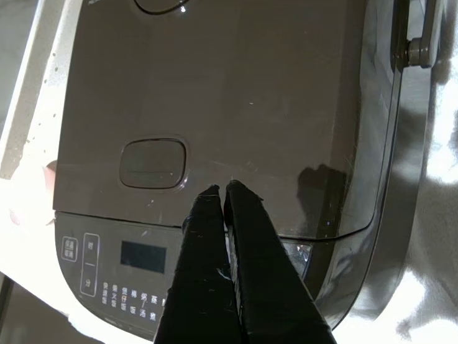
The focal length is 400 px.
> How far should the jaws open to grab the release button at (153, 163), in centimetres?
3.4 centimetres or so.
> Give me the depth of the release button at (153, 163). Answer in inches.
Maybe 10.4 inches.
